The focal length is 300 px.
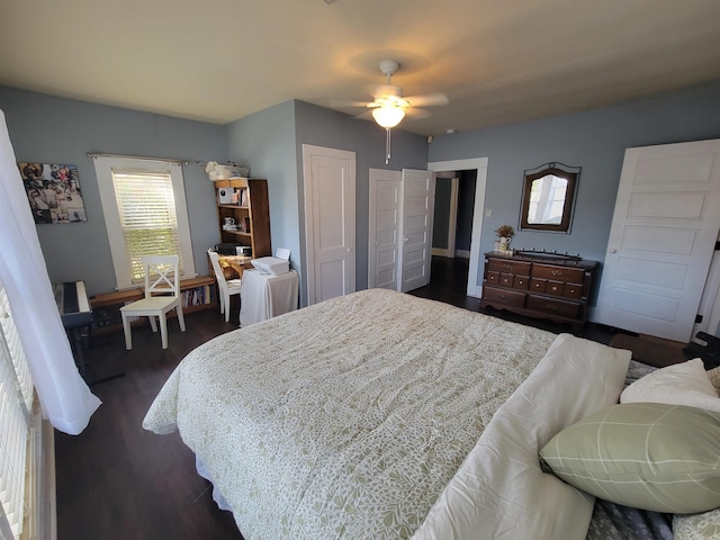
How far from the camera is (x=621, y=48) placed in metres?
2.01

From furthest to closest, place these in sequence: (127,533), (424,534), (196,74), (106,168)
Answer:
(106,168), (196,74), (127,533), (424,534)

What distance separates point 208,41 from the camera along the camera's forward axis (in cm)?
194

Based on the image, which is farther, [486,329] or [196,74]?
[196,74]

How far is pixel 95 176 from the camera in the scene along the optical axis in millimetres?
3242

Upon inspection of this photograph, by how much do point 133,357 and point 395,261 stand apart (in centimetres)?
342

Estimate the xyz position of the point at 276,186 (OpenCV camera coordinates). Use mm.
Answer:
(-976, -976, 3469)

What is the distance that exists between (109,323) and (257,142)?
2.72 metres

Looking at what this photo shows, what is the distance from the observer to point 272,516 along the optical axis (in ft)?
3.07

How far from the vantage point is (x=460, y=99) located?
9.81 feet

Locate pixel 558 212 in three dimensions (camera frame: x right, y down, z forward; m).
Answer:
(2.56, -0.75, 3.85)

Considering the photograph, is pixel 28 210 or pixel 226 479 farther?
pixel 28 210

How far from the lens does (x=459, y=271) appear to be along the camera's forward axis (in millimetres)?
6254

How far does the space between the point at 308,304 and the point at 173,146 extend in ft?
8.53

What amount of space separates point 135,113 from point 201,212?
1.27 meters

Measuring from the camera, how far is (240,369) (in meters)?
1.42

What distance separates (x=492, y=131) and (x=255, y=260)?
366 cm

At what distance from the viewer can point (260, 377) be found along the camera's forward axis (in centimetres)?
136

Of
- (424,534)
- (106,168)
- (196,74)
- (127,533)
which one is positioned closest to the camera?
(424,534)

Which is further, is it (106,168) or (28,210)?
(106,168)

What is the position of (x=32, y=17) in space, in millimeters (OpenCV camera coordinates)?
(-1833, -1411, 1665)

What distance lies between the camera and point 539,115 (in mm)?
3611

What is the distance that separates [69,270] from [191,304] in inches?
49.4
